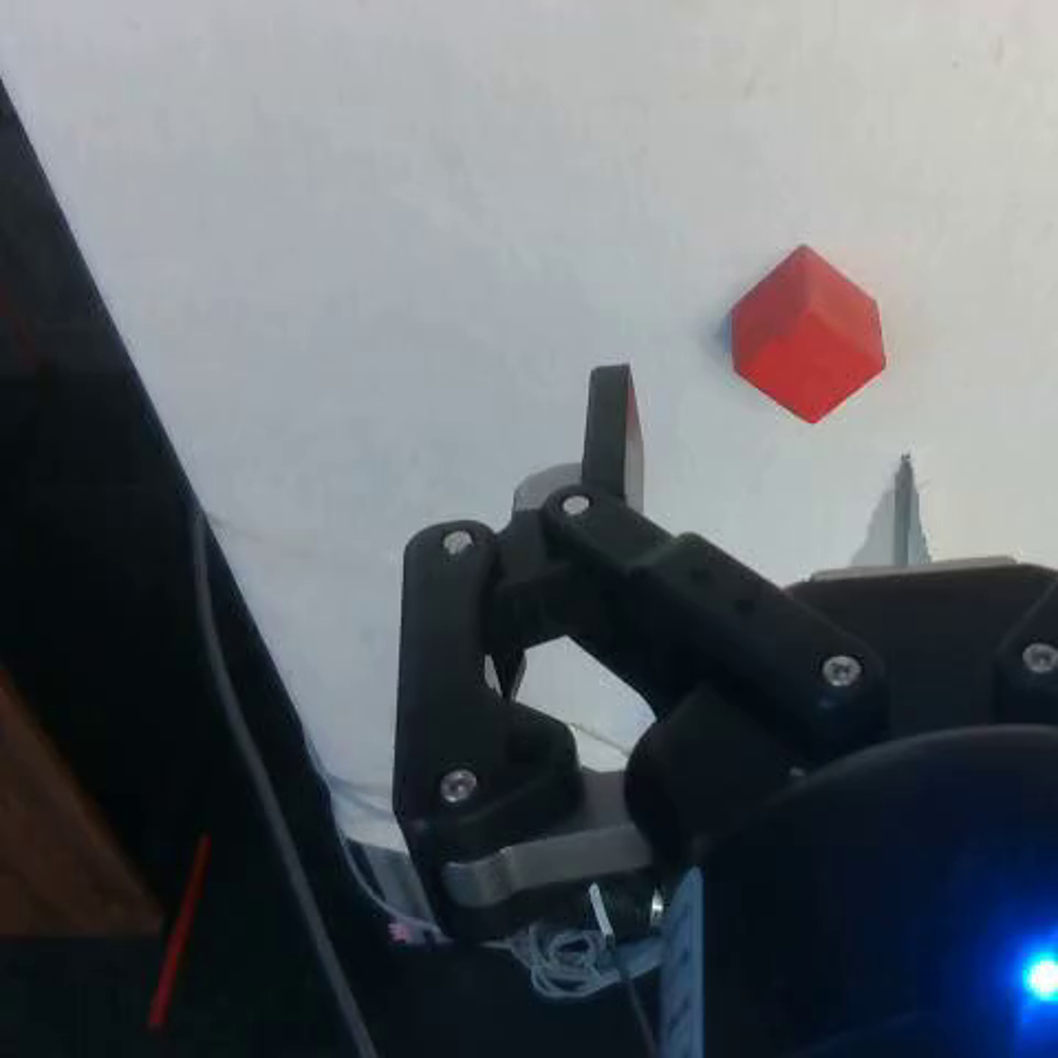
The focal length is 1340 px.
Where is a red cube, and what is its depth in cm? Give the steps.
Pixel: (805, 331)
Endpoints: (755, 385), (860, 290)
Apparent span = √((860 - 755)² + (385 - 290)²) = 142 px
Real span ≈ 6.7 cm
Distance = focal length · real span / apparent span = 1340 · 6.7 / 142 = 63.2 cm
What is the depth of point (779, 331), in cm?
58.6
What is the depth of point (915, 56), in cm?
54.7
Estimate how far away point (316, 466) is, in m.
0.713
